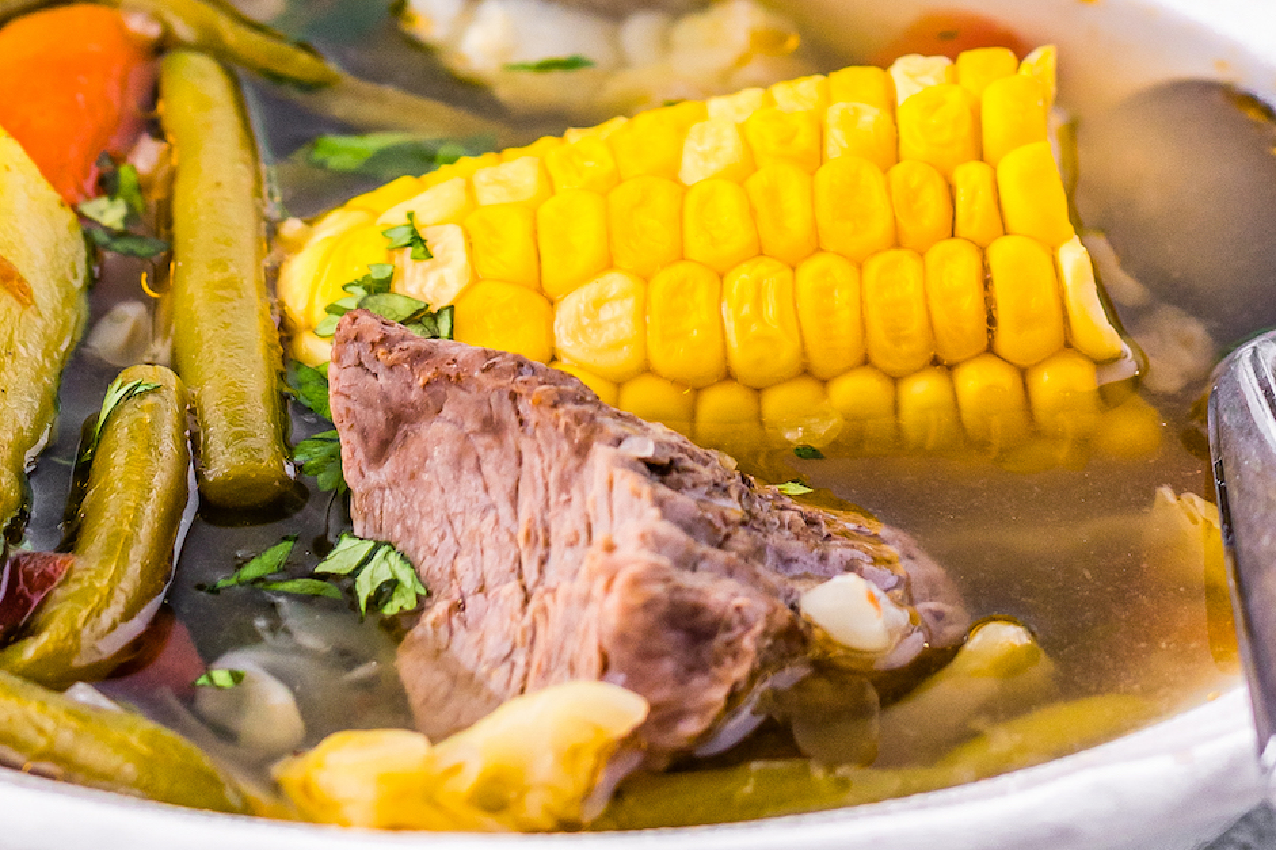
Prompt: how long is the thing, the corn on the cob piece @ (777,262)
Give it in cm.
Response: Approximately 8.4 centimetres

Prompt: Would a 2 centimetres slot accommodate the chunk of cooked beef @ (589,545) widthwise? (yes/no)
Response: No

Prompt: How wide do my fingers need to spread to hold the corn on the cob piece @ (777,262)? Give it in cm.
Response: Approximately 3.7 centimetres

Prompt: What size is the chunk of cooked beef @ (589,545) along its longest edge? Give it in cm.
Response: Approximately 5.8 centimetres

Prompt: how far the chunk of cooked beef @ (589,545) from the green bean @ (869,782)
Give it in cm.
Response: Approximately 3.3 centimetres

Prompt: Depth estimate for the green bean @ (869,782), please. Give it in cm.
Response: Approximately 33.3 centimetres

